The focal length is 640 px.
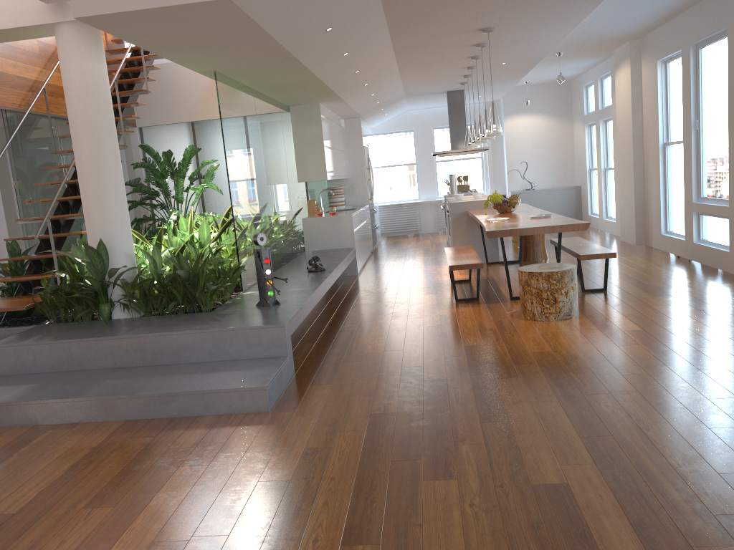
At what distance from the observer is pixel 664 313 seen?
16.3 feet

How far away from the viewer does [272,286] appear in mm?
4705

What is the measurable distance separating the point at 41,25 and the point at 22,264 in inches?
94.0

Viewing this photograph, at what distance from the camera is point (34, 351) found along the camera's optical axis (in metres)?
4.34

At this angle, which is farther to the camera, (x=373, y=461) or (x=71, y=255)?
(x=71, y=255)

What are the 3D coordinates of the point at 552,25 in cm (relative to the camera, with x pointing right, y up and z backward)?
(176, 238, -605)

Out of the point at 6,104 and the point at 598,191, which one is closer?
the point at 6,104

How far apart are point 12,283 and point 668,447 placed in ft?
18.7

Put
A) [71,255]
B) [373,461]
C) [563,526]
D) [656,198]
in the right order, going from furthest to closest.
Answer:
1. [656,198]
2. [71,255]
3. [373,461]
4. [563,526]

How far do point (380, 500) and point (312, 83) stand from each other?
16.3 ft

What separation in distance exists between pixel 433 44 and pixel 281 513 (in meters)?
5.22

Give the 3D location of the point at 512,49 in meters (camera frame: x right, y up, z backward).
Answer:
(1.62, 2.52, -7.09)

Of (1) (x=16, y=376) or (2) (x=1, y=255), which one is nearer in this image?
(1) (x=16, y=376)

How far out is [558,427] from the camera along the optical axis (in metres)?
3.03

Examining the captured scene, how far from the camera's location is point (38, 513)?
105 inches

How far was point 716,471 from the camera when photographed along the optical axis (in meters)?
2.49

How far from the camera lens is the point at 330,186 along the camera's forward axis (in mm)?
10808

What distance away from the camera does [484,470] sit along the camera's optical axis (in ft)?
8.79

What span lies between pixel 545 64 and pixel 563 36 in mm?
3191

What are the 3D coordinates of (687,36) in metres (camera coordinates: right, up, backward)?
(3.44, 2.57, -6.82)

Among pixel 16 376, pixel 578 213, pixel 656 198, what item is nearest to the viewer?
pixel 16 376

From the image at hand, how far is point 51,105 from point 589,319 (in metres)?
5.98

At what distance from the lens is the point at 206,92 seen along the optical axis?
8.84 m
